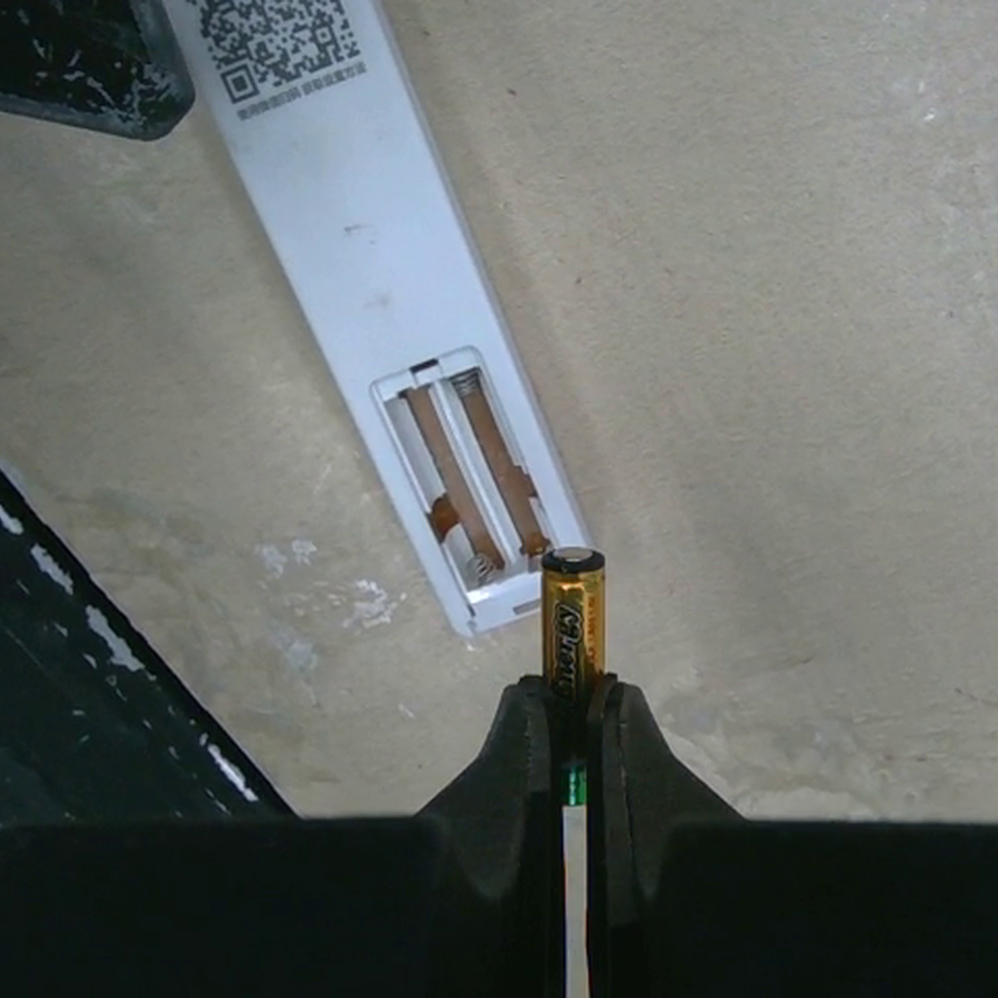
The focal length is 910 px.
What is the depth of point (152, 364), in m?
0.197
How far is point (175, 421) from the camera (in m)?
0.201
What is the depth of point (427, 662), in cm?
22.7
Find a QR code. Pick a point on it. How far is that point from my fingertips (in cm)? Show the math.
Where the fingertips would meet: at (581, 672), depth: about 14.8 cm
QR code: at (279, 40), depth: about 15.8 cm
Forward = object depth - fingertip depth = 15.8 - 14.8 = 1.0 cm
Right of the fingertips: about -5.3 cm
Down from the fingertips: about -10.9 cm
Straight-line distance = sqrt(forward^2 + right^2 + down^2) = sqrt(1.0^2 + (-5.3)^2 + (-10.9)^2) = 12.2 cm
